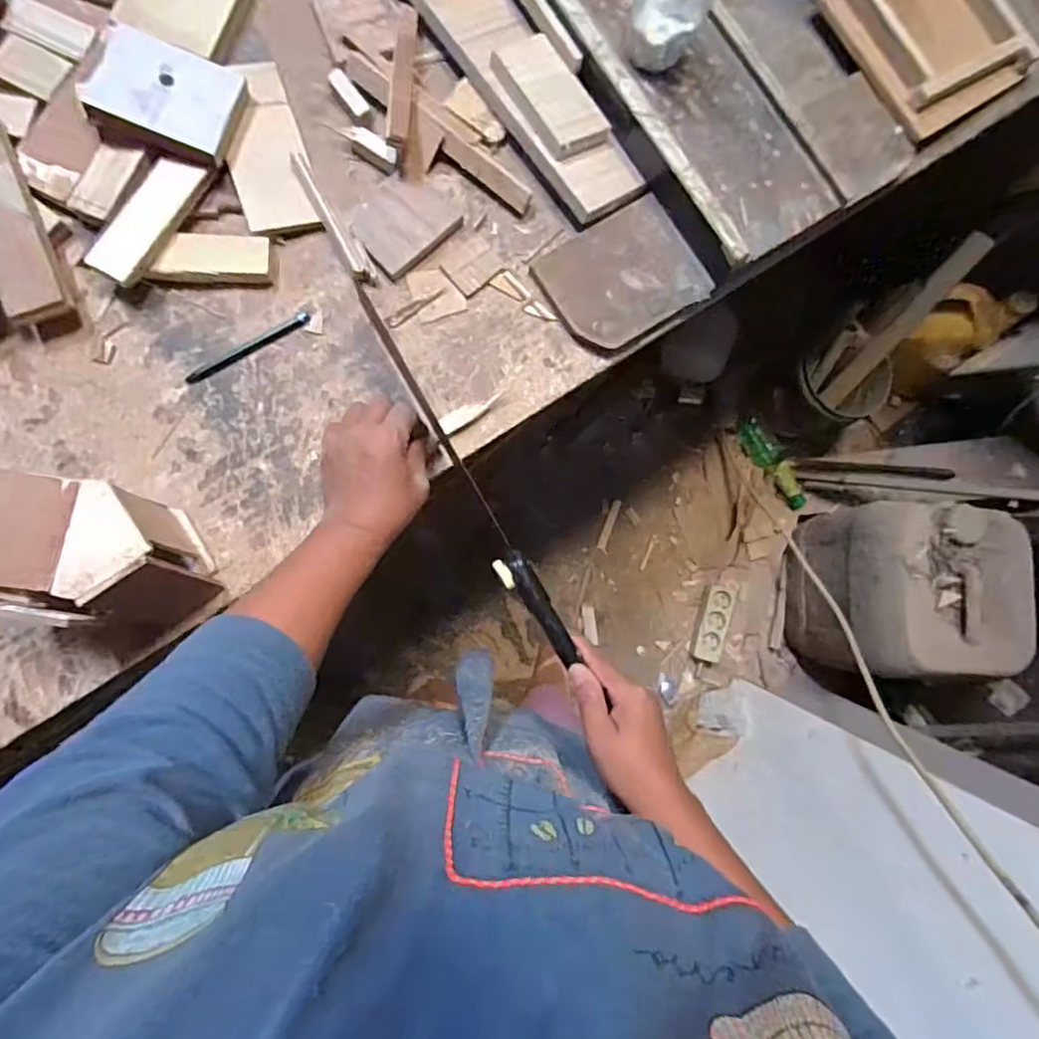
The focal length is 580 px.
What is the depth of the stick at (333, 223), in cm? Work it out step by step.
Edge pixels: (290, 155), (370, 283)
Real size ≈ 13.1 cm
Size in pixels = √((370 − 290)² + (283 − 155)²) = 151 px
Depth = focal length × real size / size in pixels = 580 × 13.1 / 151 = 50.3 cm
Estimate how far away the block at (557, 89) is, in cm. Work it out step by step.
Edge pixels: (511, 44), (589, 149)
Real size ≈ 11.7 cm
Size in pixels = √((589 − 511)² + (149 − 44)²) = 131 px
Depth = focal length × real size / size in pixels = 580 × 11.7 / 131 = 51.8 cm
